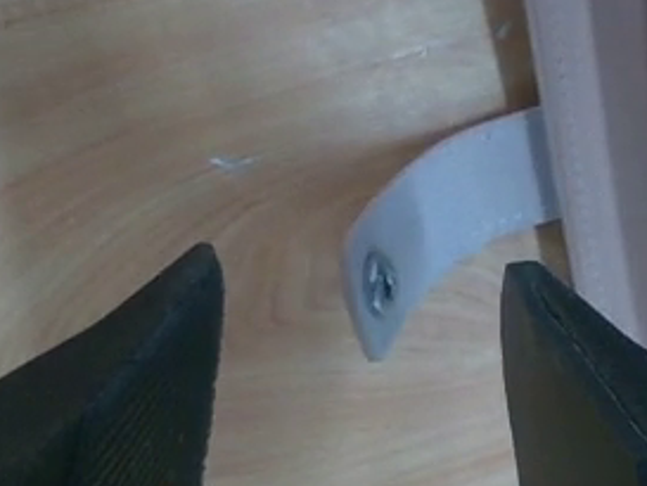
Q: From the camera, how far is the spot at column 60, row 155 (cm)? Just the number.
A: 16.6
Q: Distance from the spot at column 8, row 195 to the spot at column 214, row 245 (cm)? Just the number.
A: 3.4
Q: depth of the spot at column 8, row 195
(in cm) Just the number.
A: 16.6
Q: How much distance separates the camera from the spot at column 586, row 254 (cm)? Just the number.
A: 18.3
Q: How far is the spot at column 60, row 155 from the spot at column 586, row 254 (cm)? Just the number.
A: 9.3
